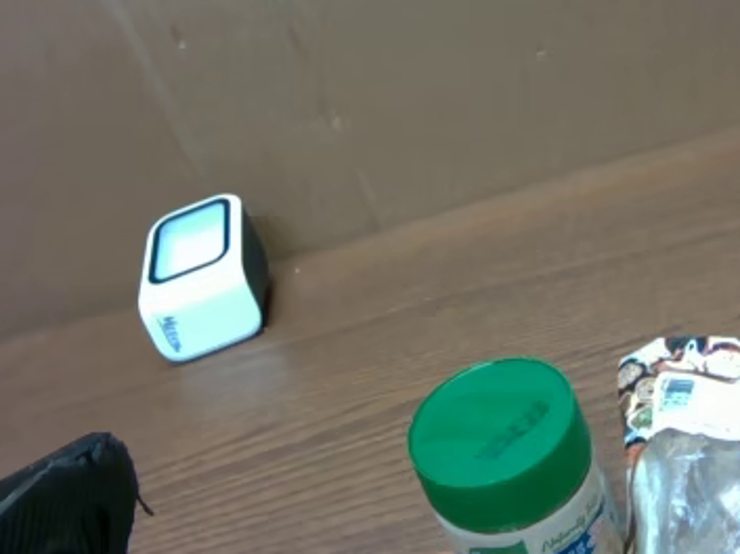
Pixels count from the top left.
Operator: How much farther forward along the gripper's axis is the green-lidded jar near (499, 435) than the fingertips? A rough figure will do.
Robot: roughly 5 in
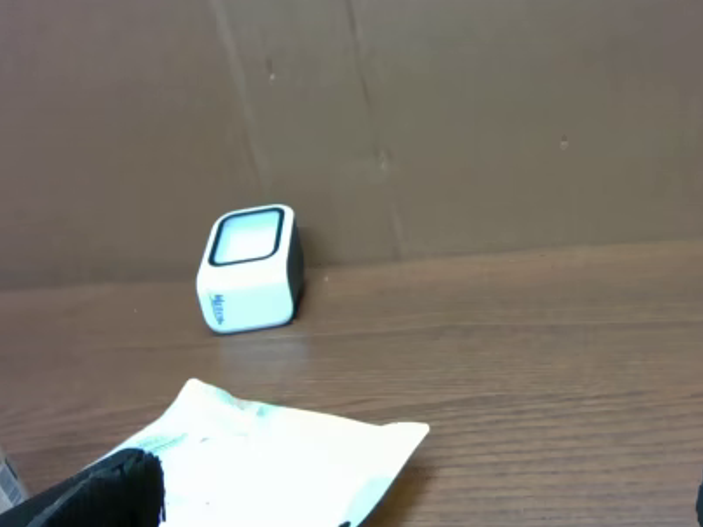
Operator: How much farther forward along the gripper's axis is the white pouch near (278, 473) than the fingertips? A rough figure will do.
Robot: roughly 7 in
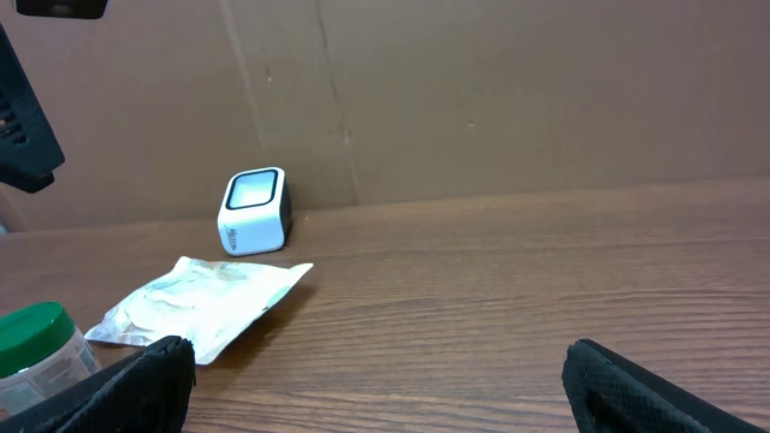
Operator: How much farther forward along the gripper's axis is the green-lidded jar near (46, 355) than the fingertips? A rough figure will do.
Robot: roughly 7 in
